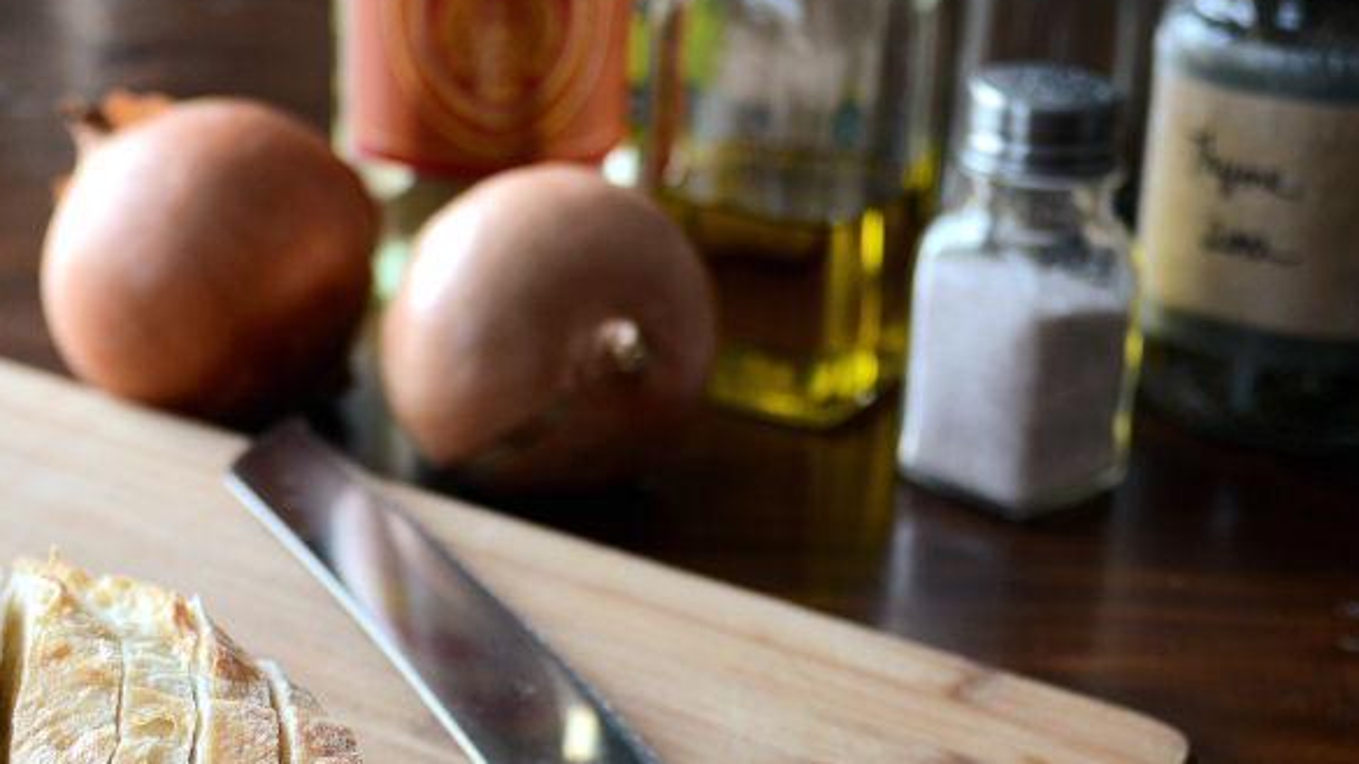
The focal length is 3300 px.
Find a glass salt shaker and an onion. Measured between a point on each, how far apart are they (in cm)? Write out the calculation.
Glass salt shaker: pixel (1025, 305), depth ≈ 75.5 cm
Onion: pixel (207, 256), depth ≈ 78.9 cm
Offset across the image ≈ 19.1 cm
Depth offset = 78.9 - 75.5 = 3.4 cm
Total distance = sqrt(offset across the image^2 + depth offset^2) = sqrt(19.1^2 + 3.4^2) = 19.4 cm
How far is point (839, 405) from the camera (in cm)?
83.6
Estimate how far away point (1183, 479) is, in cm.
81.4
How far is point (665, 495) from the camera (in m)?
0.81
